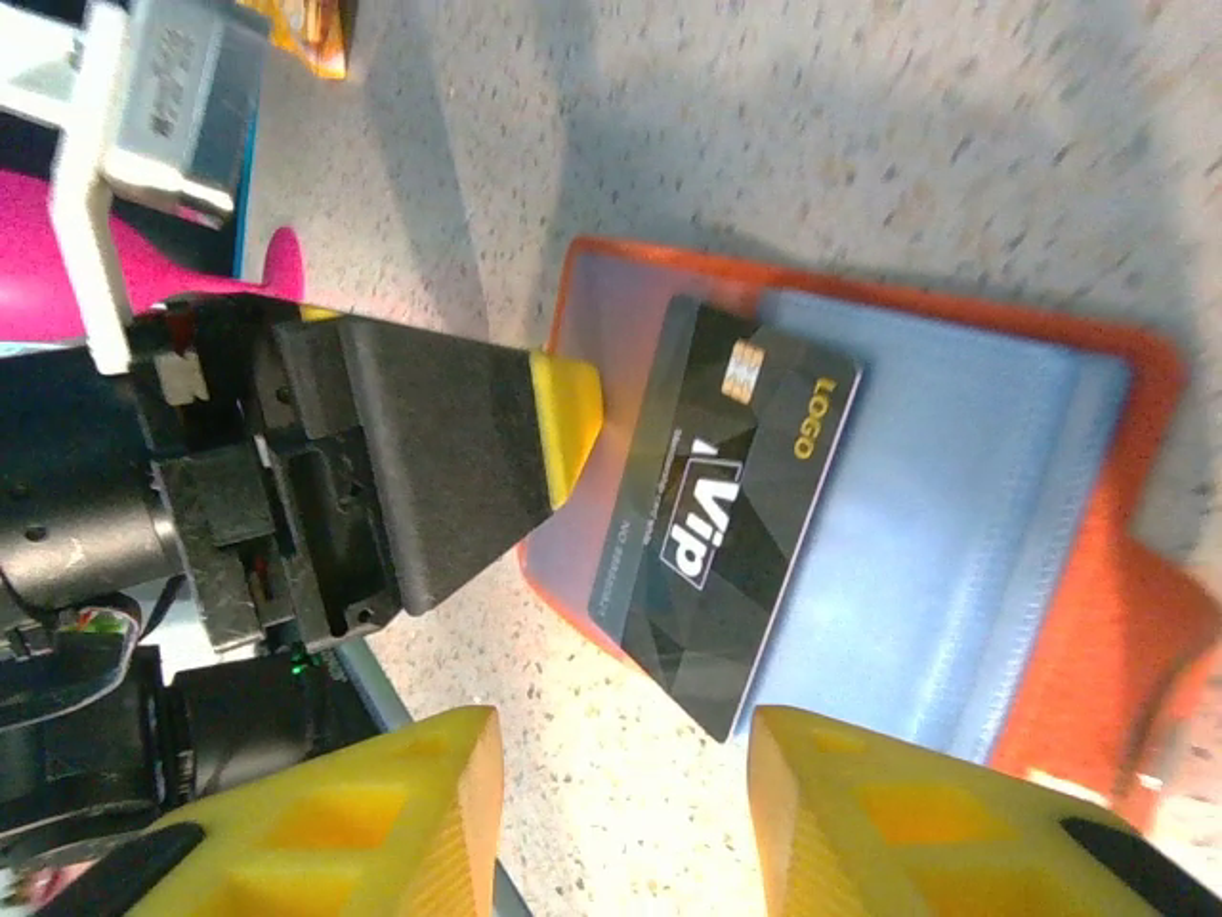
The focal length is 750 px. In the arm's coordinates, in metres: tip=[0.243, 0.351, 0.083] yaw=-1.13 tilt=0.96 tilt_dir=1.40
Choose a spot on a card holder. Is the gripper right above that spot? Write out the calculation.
Card holder: at (955, 497)
Spot straight below the gripper: (889, 664)
Error right in the picture ≈ 0.012 m
Error up in the picture ≈ 0.030 m
Picture right, in the arm's axes = (cos(yaw), sin(yaw)) = (cos(-1.13), sin(-1.13)) = (0.427, -0.904)
Picture up, in the arm's axes = (-sin(yaw), cos(yaw)) = (0.904, 0.427)
Move = error right × picture right + error up × picture up = 0.012 × (0.427, -0.904) + 0.030 × (0.904, 0.427) = (0.032, 0.002) m
New position = tip + move = (0.243, 0.351) + (0.032, 0.002) = (0.275, 0.353) m
Length of the move = √(0.032² + 0.002²) = 0.032 m
Lined up (within 0.02 m)? 0.032 ≥ 0.02, so no
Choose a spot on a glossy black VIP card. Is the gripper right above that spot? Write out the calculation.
Glossy black VIP card: at (736, 518)
Spot straight below the gripper: (889, 664)
Error right in the picture ≈ -0.031 m
Error up in the picture ≈ 0.026 m
Picture right, in the arm's axes = (cos(yaw), sin(yaw)) = (cos(-1.13), sin(-1.13)) = (0.427, -0.904)
Picture up, in the arm's axes = (-sin(yaw), cos(yaw)) = (0.904, 0.427)
Move = error right × picture right + error up × picture up = -0.031 × (0.427, -0.904) + 0.026 × (0.904, 0.427) = (0.010, 0.039) m
New position = tip + move = (0.243, 0.351) + (0.010, 0.039) = (0.253, 0.390) m
Length of the move = √(0.010² + 0.039²) = 0.040 m
Lined up (within 0.02 m)? 0.040 ≥ 0.02, so no
